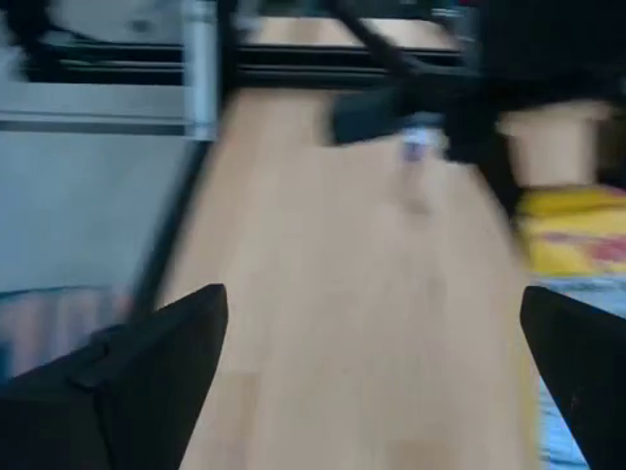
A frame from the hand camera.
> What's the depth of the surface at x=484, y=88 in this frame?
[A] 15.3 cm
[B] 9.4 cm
[A]
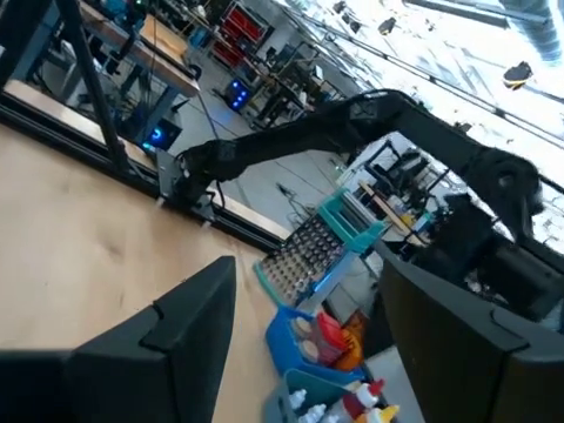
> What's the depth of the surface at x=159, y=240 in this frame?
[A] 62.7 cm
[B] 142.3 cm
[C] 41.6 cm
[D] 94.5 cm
[A]
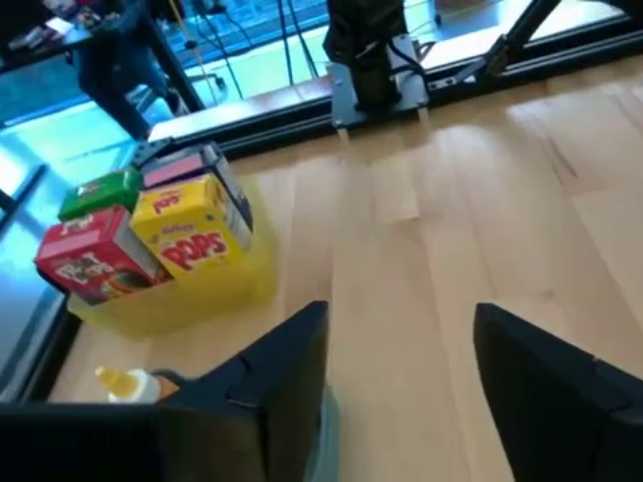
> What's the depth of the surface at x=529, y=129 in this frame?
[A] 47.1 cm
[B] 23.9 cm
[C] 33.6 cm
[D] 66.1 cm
[A]
